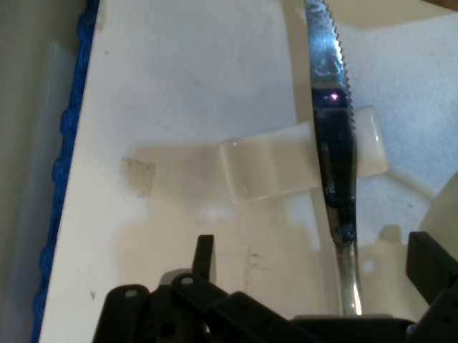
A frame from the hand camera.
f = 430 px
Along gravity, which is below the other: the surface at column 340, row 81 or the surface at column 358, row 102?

the surface at column 358, row 102

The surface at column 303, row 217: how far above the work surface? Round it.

about 0 centimeters

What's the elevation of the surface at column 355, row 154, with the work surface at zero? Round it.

about 2 centimeters

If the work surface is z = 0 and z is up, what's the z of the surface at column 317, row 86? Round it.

about 2 centimeters

